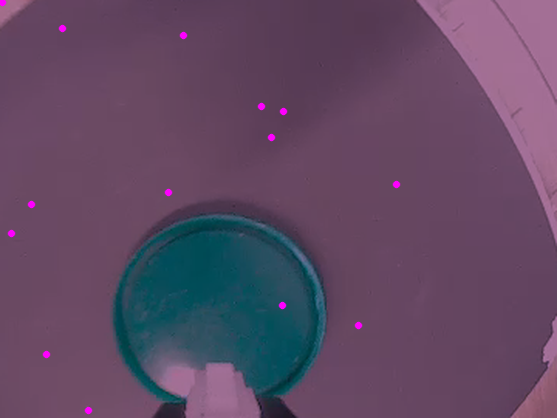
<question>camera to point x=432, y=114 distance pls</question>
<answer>19.7 centimeters</answer>
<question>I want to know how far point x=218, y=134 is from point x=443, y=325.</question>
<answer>14.2 centimeters</answer>
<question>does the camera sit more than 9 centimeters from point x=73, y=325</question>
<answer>yep</answer>
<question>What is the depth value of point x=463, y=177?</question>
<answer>19.8 centimeters</answer>
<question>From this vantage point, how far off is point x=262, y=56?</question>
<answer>18.2 centimeters</answer>
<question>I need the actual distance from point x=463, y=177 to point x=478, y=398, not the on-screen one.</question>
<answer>13.6 centimeters</answer>
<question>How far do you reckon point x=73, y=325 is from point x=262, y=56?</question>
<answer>14.2 centimeters</answer>
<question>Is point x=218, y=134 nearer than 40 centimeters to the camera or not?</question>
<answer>yep</answer>
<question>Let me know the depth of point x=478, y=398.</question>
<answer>19.9 centimeters</answer>
